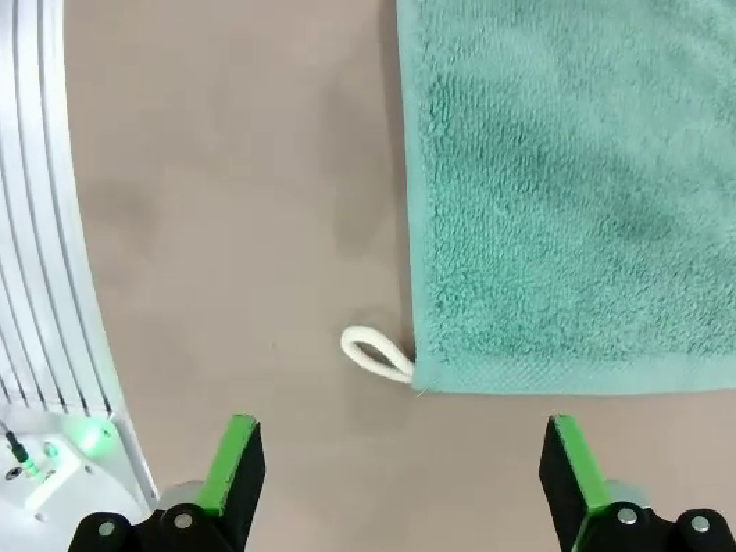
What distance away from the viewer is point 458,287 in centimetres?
18.4

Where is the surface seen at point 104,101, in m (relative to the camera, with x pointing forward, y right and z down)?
(0.175, -0.105, -0.070)

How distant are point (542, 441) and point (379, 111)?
15.3 cm

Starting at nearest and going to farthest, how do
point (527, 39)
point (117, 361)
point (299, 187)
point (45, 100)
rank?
point (527, 39), point (299, 187), point (117, 361), point (45, 100)

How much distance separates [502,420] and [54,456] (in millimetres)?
430

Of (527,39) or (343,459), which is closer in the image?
(527,39)

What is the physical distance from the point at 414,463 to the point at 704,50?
210 millimetres

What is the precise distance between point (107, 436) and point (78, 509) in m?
0.08

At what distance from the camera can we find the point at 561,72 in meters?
0.15

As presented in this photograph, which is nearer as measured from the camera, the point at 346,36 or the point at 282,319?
the point at 346,36

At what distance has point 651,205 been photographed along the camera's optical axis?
16.4 cm

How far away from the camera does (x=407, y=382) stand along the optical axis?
7.91 inches

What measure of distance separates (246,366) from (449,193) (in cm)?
11.0

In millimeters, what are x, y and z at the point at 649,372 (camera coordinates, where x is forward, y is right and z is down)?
(187, 119, 40)

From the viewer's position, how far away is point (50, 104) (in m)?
0.32

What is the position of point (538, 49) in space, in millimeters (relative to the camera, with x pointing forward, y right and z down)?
(152, 57, -77)

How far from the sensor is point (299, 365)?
0.20 meters

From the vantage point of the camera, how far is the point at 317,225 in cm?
18.3

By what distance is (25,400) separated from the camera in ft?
1.40

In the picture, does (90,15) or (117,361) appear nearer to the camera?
(90,15)

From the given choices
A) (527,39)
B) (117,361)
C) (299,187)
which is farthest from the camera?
(117,361)

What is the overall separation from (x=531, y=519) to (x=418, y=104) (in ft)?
0.65

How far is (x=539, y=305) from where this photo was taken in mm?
183
